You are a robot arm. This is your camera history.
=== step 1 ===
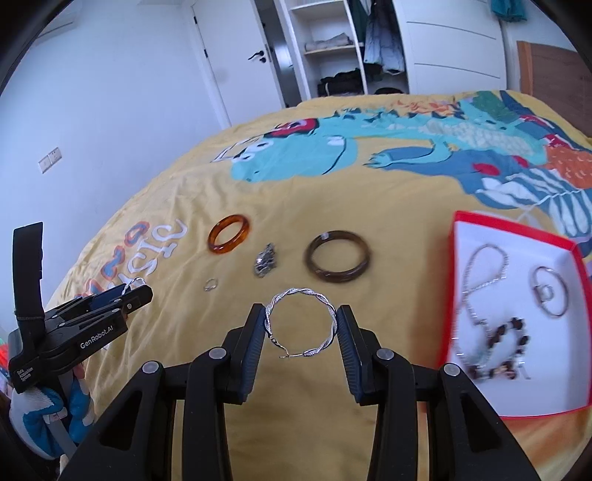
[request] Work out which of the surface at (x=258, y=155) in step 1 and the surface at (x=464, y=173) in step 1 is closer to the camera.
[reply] the surface at (x=464, y=173) in step 1
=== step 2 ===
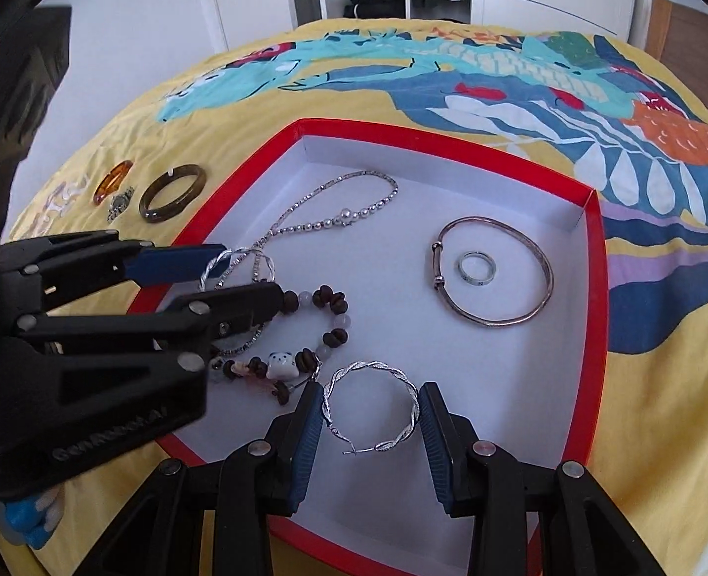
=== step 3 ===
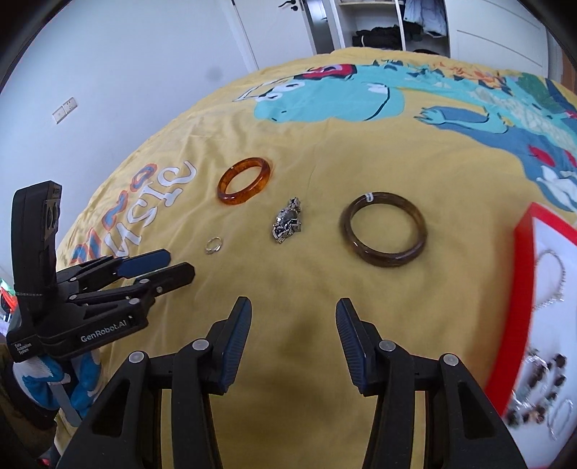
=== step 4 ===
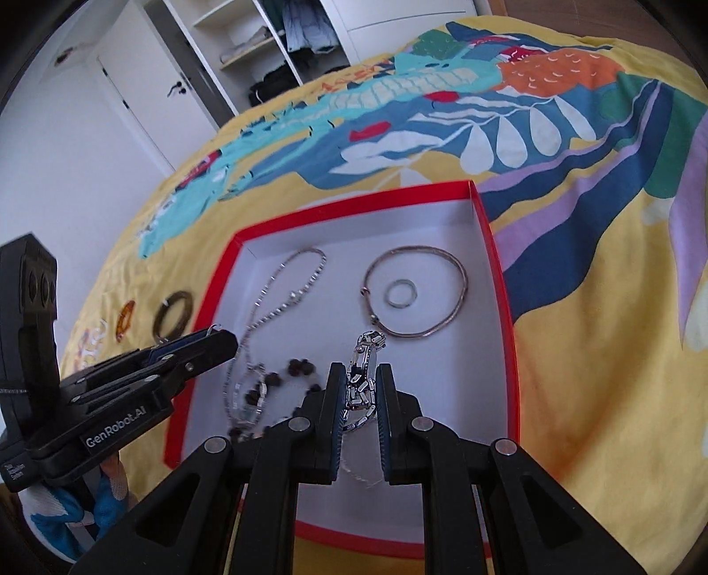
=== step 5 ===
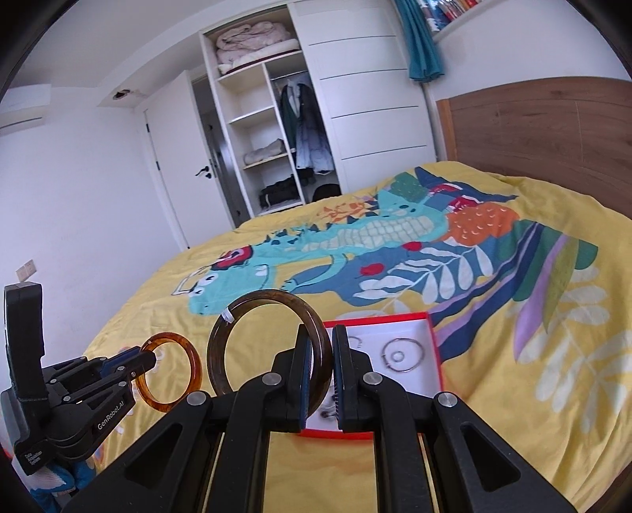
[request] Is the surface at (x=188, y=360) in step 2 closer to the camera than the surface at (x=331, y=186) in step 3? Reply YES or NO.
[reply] YES
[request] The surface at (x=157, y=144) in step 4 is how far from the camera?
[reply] 153.0 centimetres
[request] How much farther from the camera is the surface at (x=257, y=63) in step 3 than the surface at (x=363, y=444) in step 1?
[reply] 152.8 centimetres
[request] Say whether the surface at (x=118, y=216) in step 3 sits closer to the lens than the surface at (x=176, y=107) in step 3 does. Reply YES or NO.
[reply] YES
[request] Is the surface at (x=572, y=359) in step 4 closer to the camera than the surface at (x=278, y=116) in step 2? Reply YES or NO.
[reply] YES
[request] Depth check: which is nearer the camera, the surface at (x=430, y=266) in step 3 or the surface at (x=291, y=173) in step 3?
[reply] the surface at (x=430, y=266) in step 3
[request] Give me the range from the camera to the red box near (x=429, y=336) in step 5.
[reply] 35.8 centimetres
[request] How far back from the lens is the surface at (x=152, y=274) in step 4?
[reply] 35.5 centimetres
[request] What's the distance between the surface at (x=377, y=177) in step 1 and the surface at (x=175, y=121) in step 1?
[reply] 202.2 centimetres
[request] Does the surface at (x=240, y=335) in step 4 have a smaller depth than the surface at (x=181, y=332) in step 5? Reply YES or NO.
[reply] YES
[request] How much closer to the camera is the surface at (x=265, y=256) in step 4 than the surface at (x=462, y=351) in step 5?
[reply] 8.0 centimetres
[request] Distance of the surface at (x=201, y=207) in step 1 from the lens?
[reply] 43.1 centimetres
